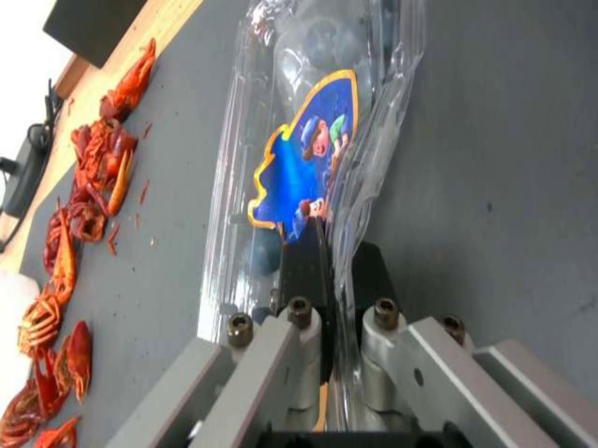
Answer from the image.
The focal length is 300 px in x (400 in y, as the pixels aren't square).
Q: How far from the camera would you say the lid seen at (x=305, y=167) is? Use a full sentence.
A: The distance between the lens and the lid seen at (x=305, y=167) is 140 millimeters.
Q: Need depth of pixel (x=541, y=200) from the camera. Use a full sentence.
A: The distance between the camera and pixel (x=541, y=200) comes out to 102 millimeters.
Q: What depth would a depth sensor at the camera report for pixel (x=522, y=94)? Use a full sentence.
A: Along the camera's viewing axis, pixel (x=522, y=94) is 113 millimeters out.
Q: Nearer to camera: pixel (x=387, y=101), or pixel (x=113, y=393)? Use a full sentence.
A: When pixel (x=387, y=101) and pixel (x=113, y=393) are compared by distance to the camera, the closer is pixel (x=387, y=101).
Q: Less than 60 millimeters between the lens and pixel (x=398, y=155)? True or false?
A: False
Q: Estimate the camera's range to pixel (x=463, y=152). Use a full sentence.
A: Measured from the camera, pixel (x=463, y=152) is 121 millimeters away.
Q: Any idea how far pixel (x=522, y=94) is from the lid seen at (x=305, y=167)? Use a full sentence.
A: The direct distance between pixel (x=522, y=94) and the lid seen at (x=305, y=167) works out to 87 millimeters.
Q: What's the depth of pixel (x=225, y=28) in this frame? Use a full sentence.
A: The estimated depth of pixel (x=225, y=28) from the camera is 268 millimeters.
